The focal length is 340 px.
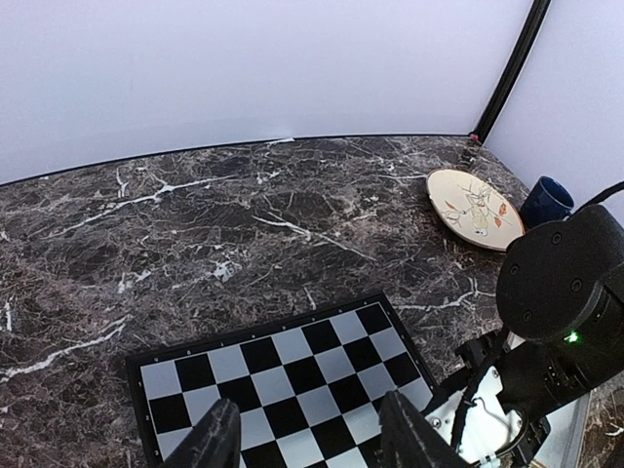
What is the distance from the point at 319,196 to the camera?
48.9 cm

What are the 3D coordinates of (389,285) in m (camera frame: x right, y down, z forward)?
(0.106, 0.061, 0.401)

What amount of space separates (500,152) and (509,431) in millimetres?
842

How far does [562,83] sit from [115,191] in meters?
0.945

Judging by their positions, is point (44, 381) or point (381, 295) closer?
point (44, 381)

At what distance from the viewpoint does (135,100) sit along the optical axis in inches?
17.08

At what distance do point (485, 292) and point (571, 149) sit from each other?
0.506 m

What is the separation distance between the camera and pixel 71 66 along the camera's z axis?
34.7cm

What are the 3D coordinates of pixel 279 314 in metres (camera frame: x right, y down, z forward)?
(-0.026, 0.084, 0.348)

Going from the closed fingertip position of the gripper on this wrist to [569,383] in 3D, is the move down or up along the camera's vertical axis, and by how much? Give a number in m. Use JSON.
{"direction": "down", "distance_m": 0.034}

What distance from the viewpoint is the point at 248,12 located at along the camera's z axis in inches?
15.86

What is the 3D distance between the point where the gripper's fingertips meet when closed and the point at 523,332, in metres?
0.099

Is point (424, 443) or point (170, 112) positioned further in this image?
point (170, 112)

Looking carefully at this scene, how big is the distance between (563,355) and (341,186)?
422 millimetres

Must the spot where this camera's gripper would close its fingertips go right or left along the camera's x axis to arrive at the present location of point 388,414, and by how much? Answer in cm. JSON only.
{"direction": "right", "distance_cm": 2.1}

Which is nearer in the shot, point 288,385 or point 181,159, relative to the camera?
point 288,385

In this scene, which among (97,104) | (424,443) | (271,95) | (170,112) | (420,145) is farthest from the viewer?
(420,145)

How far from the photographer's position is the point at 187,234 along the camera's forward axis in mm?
396

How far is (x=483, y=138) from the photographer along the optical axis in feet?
2.688

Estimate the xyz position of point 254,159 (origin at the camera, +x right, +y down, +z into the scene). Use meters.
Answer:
(-0.078, -0.121, 0.523)

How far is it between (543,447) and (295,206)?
45.7 centimetres

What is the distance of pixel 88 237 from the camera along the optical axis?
36.2 centimetres

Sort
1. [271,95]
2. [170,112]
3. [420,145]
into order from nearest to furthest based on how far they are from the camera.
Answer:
[170,112] < [271,95] < [420,145]

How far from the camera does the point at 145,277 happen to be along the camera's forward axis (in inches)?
13.53

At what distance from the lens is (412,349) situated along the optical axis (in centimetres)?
32.6

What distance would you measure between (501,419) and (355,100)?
0.578 metres

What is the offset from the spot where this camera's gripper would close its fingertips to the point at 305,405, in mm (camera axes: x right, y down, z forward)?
(-1, 95, 177)
